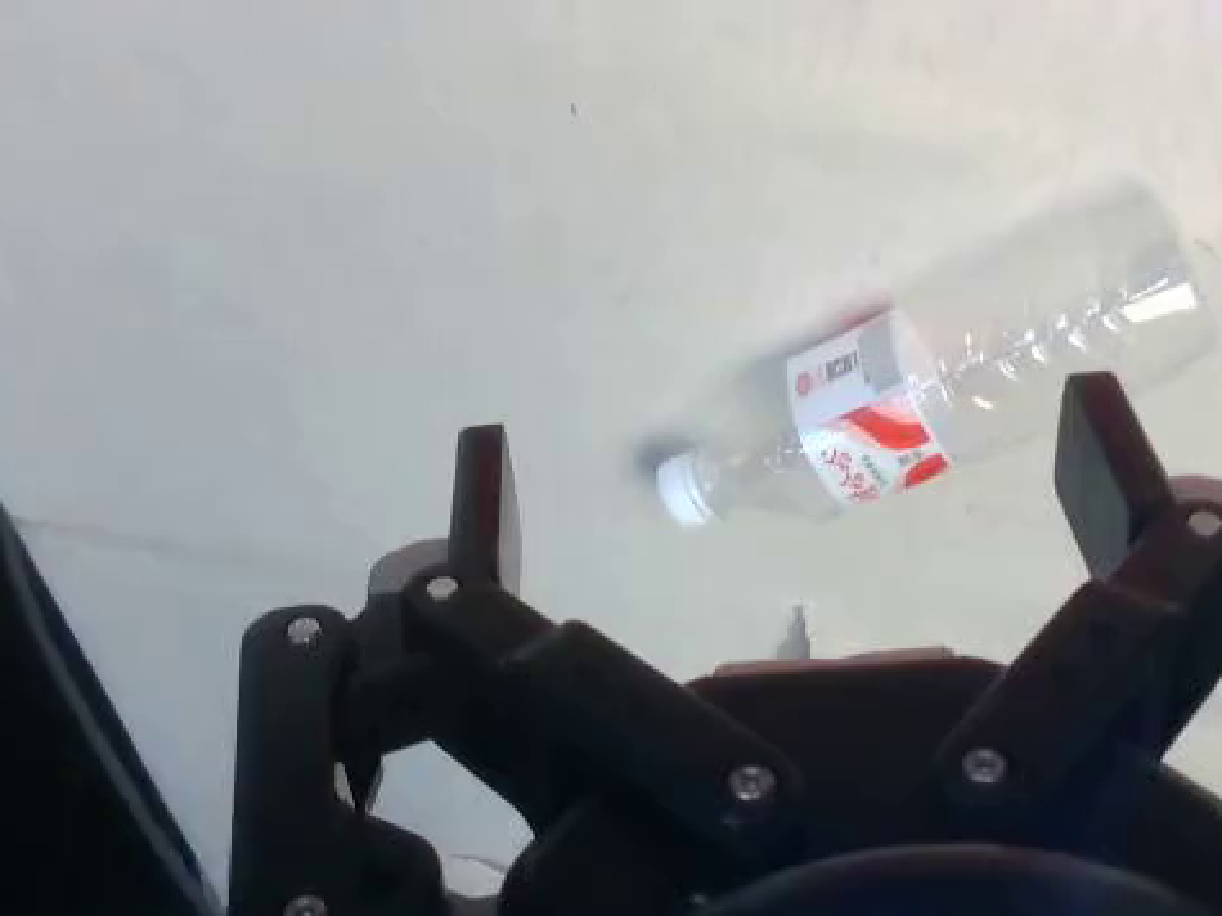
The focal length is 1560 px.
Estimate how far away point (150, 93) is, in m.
0.56
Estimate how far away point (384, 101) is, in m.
0.56
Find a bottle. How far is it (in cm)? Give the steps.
Position in the image: (940, 384)
Edge pixels: (657, 492), (1194, 256)
Span in the image = √((1194 - 657)² + (492 - 256)²) = 587 px
True span ≈ 22.7 cm
Depth = focal length · true span / span in the image = 1560 · 22.7 / 587 = 60.3 cm
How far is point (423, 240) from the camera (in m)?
0.61
